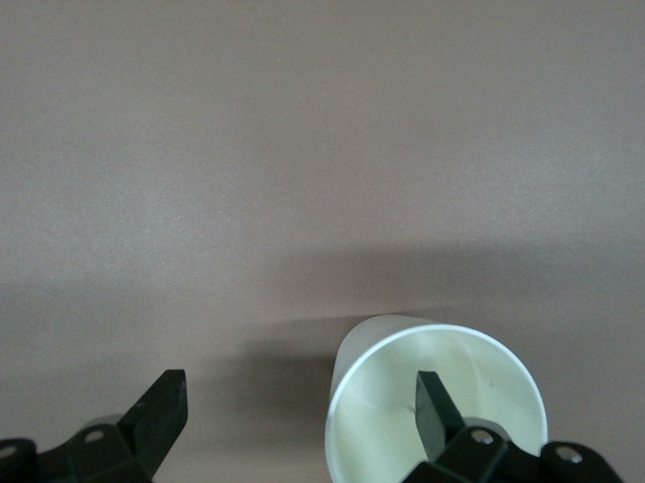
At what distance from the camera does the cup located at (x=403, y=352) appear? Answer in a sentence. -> Looking through the camera, the cup located at (x=403, y=352) is about 21.5 cm away.
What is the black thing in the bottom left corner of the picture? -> a gripper finger
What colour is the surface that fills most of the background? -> The surface is a plain grey.
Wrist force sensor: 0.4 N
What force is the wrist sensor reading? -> The wrist force sensor reads 0.4 N.
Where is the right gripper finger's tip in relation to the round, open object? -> in its open mouth
